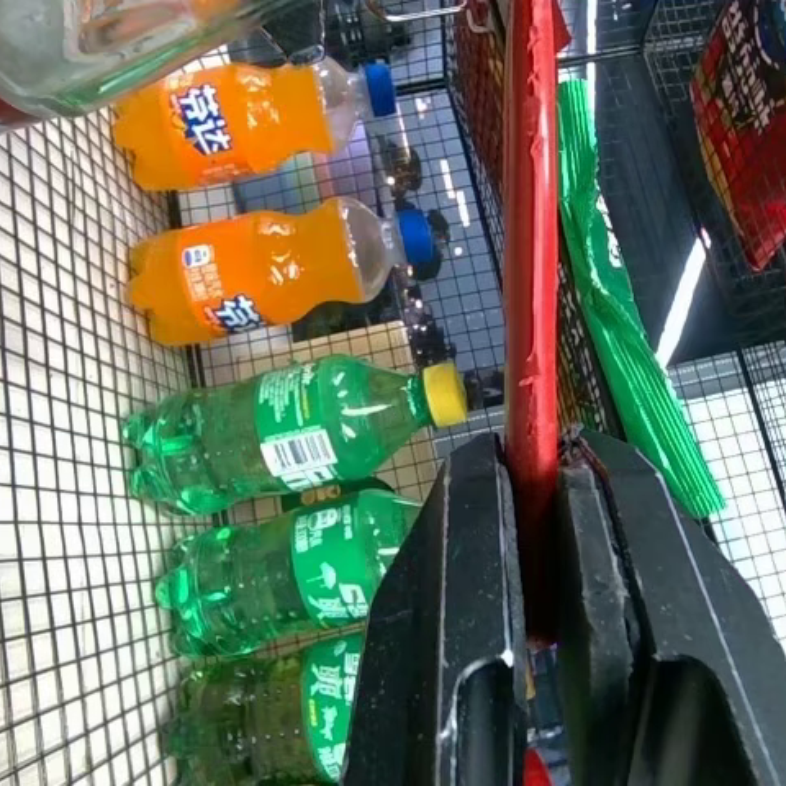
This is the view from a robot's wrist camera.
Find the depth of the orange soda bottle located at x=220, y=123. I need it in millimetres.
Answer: 353 millimetres.
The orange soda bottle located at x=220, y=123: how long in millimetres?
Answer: 158 millimetres.
